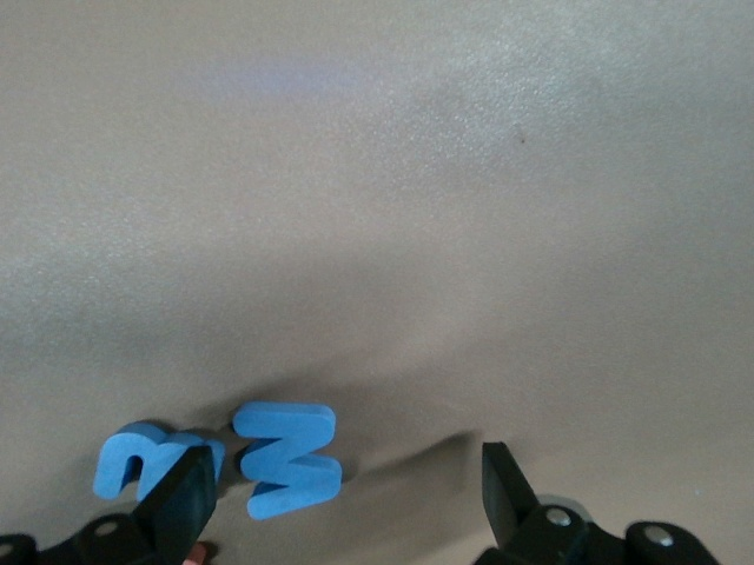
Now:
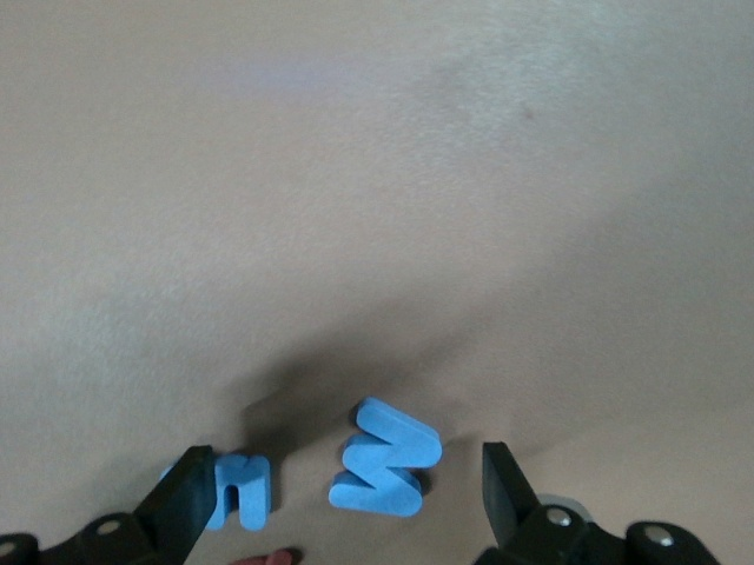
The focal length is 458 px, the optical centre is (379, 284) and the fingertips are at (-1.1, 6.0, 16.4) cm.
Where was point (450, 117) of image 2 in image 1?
[444, 126]
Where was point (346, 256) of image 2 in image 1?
[314, 249]
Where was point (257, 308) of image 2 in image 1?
[210, 289]
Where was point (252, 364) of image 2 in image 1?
[195, 346]
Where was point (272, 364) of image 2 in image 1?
[217, 348]
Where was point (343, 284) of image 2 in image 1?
[305, 278]
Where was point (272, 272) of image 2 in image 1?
[232, 254]
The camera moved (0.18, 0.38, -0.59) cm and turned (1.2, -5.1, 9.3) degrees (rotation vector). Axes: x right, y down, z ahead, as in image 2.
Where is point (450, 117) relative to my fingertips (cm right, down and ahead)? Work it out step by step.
In image 1: (444, 126)
Lens distortion: small
Without the rotation = (444, 126) rotated by (-1.2, 5.1, -9.3) degrees = (459, 123)
Parallax in x = 459 - 450 = 9 px, too small to triangulate
Depth by eye ≈ 14.6 cm
Right of the camera = (x - centre x) * depth / focal length = (450 - 379) * 14.6 / 458 = 2.3 cm
Down from the camera = (y - centre y) * depth / focal length = (117 - 284) * 14.6 / 458 = -5.3 cm
From the fingertips = (right, down, depth) - fingertips = (2.3, -5.3, 14.6) - (-1.1, 6.0, 16.4) = (3.4, -11.3, -1.8) cm
Would closing now pinch that exact spot? no
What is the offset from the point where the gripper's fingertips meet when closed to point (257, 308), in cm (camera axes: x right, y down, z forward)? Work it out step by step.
In image 1: (210, 289)
Lens distortion: small, but the point shifts too little to triangulate reliably
Depth by eye ≈ 15.4 cm
Right of the camera = (x - centre x) * depth / focal length = (257 - 379) * 15.4 / 458 = -4.1 cm
Down from the camera = (y - centre y) * depth / focal length = (308 - 284) * 15.4 / 458 = 0.8 cm
From the fingertips = (right, down, depth) - fingertips = (-4.1, 0.8, 15.4) - (-1.1, 6.0, 16.4) = (-3.0, -5.2, -1.0) cm
Would closing now pinch that exact spot? no
